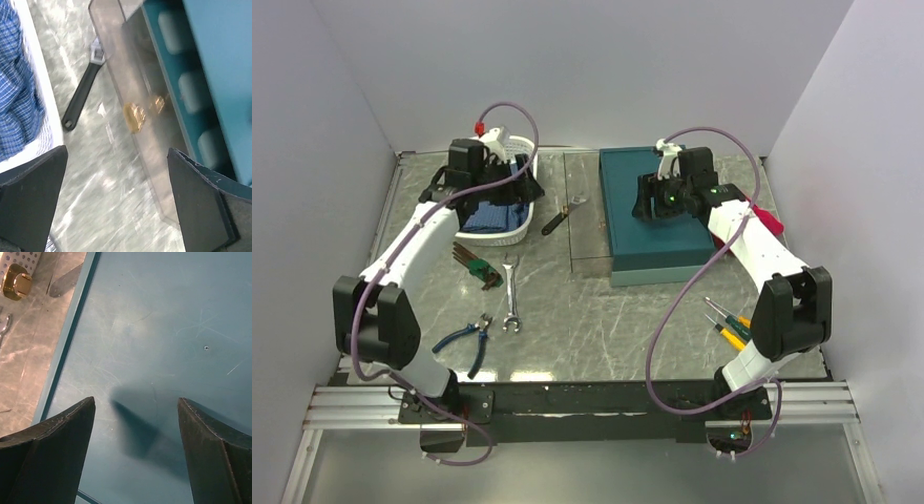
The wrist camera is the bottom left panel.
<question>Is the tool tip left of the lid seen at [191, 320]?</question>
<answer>Yes</answer>
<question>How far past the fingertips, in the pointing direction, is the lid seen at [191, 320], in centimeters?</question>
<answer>4.4cm</answer>
